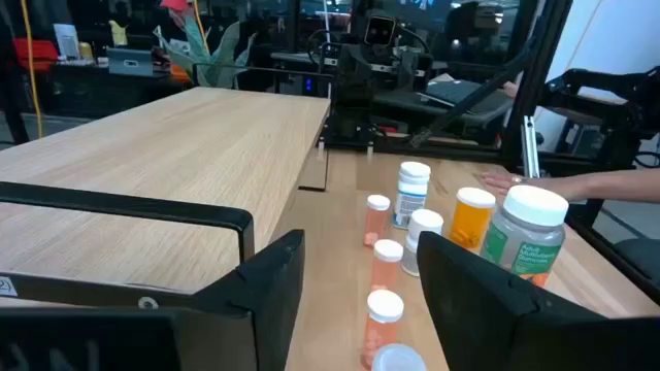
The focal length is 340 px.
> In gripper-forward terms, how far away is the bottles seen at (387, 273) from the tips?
17.2 centimeters
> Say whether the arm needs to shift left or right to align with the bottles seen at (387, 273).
Right
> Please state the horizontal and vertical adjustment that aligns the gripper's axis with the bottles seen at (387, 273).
4.0 centimeters to the right, 12.6 centimeters down
